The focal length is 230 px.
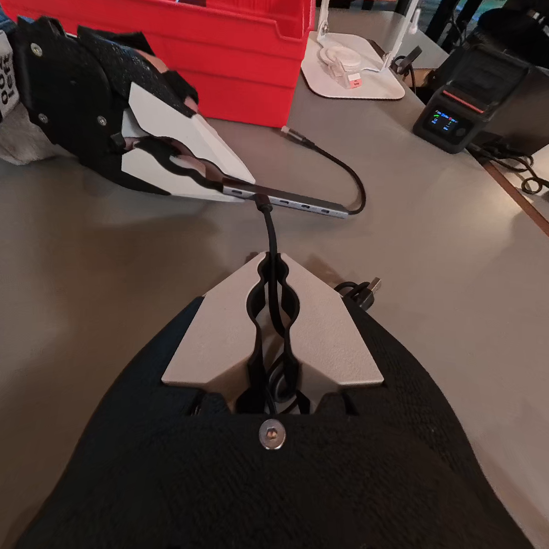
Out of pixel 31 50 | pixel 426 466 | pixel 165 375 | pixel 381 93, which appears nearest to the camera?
pixel 426 466

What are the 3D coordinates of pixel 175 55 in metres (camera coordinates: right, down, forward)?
(-0.101, -0.225, 0.237)

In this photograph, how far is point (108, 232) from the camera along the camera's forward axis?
0.684 ft

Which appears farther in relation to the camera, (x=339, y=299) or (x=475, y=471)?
(x=339, y=299)

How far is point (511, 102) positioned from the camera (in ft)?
1.111

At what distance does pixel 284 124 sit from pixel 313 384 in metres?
0.325

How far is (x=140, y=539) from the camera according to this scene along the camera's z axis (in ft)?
0.123

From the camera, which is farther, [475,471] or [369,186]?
[369,186]

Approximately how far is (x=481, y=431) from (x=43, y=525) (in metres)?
0.245

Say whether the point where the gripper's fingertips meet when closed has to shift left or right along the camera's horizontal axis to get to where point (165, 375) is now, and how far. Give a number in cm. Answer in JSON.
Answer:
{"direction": "left", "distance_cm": 3.1}

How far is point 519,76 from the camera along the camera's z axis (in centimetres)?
27.8

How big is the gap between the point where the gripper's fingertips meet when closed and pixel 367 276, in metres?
0.113

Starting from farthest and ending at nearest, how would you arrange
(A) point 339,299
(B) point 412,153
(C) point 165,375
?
(B) point 412,153
(A) point 339,299
(C) point 165,375

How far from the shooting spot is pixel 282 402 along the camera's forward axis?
0.164 meters

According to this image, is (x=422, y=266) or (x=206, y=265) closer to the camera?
(x=206, y=265)

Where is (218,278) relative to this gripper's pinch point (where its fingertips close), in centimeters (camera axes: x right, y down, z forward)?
(-4.9, 1.7, 4.8)

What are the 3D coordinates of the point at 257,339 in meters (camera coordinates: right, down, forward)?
(-0.006, 0.022, 0.077)

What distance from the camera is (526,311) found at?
22.4 centimetres

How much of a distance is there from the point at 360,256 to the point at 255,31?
0.234 metres

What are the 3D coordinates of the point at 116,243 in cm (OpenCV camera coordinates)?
(-14.0, -2.8, 20.5)

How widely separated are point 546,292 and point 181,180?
1.224 feet

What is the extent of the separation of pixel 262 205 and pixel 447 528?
177 millimetres

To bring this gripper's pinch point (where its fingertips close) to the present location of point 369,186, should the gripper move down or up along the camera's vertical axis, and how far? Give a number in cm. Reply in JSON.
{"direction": "up", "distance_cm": 9.3}

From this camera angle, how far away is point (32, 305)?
0.570 feet

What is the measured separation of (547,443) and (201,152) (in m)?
0.342

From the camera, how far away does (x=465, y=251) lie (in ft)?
0.817

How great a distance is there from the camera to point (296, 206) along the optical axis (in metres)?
0.208
